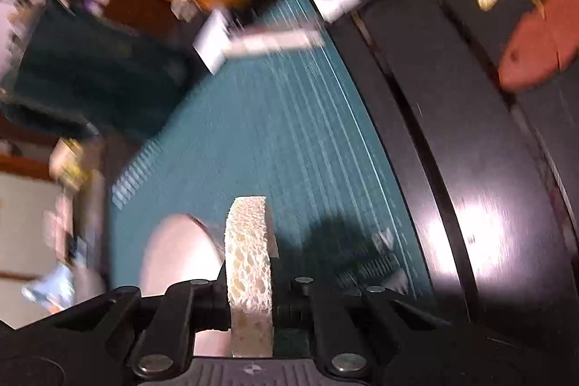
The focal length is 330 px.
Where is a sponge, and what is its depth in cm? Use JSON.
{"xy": [247, 261], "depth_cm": 9.3}
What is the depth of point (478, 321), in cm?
12.9
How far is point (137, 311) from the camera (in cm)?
8.0
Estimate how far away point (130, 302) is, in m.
0.079
